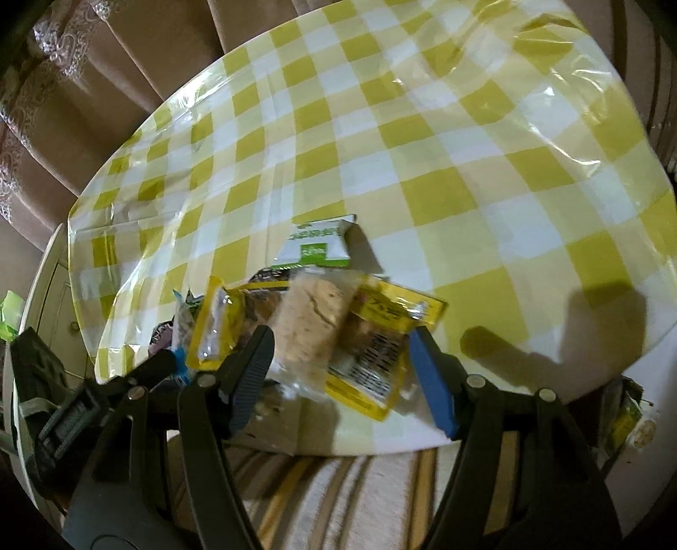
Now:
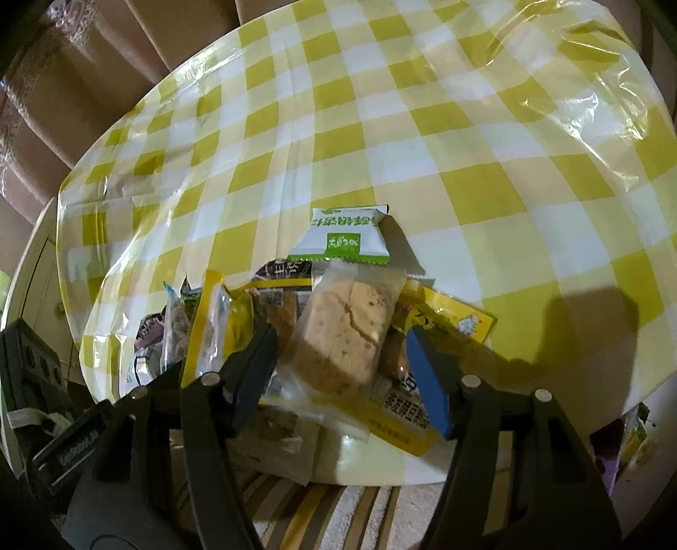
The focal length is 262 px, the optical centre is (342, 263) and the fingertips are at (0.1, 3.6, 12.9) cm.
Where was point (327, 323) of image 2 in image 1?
[295, 308]
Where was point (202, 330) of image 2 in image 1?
[204, 321]
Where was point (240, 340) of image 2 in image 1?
[233, 324]
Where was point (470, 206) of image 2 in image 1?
[425, 209]
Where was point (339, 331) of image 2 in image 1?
[304, 314]
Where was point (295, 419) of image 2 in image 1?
[282, 395]
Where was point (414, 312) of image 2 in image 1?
[370, 301]
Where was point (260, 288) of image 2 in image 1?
[251, 289]
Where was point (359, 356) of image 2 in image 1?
[318, 333]
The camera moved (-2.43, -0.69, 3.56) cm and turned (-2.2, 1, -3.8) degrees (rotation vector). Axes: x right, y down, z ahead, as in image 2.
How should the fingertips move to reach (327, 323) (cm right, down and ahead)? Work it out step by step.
Same point in image 1: (295, 308)
Lens distortion: small
Corrected for the turn = (295, 308) rotated by (2.2, -1, 3.8) degrees = (288, 294)
Shift in x = 288 - 327 = -39 px
Pixels from centre = 288 - 342 = -54 px
Depth = (focal length * move right - pixels from centre * move ahead) / shift = (262 * (-2.43) - (-54) * 3.56) / (-39) = (-636.66 - (-192.24)) / (-39) = -444.42 / (-39) = 11.4 cm
Right of the camera = (x - centre x) * depth / focal length = (327 - 342) * 11.4 / 262 = -0.7 cm
Down from the camera = (y - centre y) * depth / focal length = (323 - 263) * 11.4 / 262 = 2.6 cm
Offset = (right, down, depth) - fingertips = (-0.7, 2.6, 11.4) - (0.1, 3.6, 12.9) = (-0.8, -1.0, -1.5) cm
If I closed now, would that point be between the fingertips? maybe
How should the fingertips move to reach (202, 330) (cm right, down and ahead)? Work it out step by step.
Same point in image 1: (204, 321)
Lens distortion: large, but it has little effect on this depth
Corrected for the turn = (204, 321) rotated by (2.2, -1, 3.8) degrees = (196, 302)
Shift in y = 302 - 330 = -28 px
Pixels from centre = 302 - 263 = 39 px
Depth = (focal length * move down - pixels from centre * move ahead) / shift = (262 * (-0.69) - 39 * 3.56) / (-28) = (-180.78 - 138.84) / (-28) = -319.62 / (-28) = 11.4 cm
Right of the camera ≈ -7.0 cm
Down from the camera ≈ 3.4 cm
Offset = (right, down, depth) - fingertips = (-7.0, 3.4, 11.4) - (0.1, 3.6, 12.9) = (-7.1, -0.2, -1.5) cm
If I closed now, would that point be between the fingertips? no
